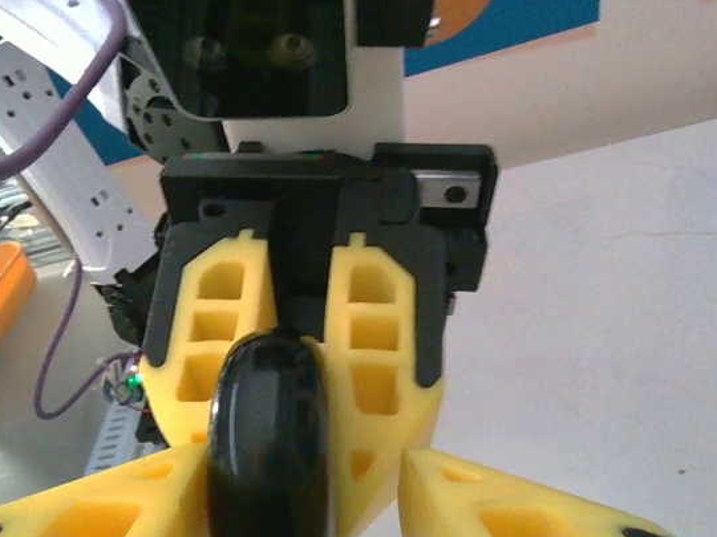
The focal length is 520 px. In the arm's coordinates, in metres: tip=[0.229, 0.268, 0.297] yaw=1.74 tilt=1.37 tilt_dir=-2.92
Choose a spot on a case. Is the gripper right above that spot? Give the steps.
Case: pixel (270, 468)
Spot straight below the gripper: (307, 470)
Error right in the picture ≈ -0.002 m
Error up in the picture ≈ -0.009 m
Picture right, in the arm's axes = (cos(yaw), sin(yaw)) = (cos(1.74), sin(1.74)) = (-0.168, 0.986)
Picture up, in the arm's axes = (-sin(yaw), cos(yaw)) = (-0.986, -0.168)
Move = error right * picture right + error up * picture up = -0.002 * (-0.168, 0.986) + (-0.009) * (-0.986, -0.168) = (0.009, 0.000) m
Goal = tip + move = (0.229, 0.268) + (0.009, 0.000) = (0.238, 0.268) m
Distance to move = sqrt(0.009^2 + 0.000^2) = 0.009 m
Lined up (within 0.02 m)? 0.009 < 0.02, so yes
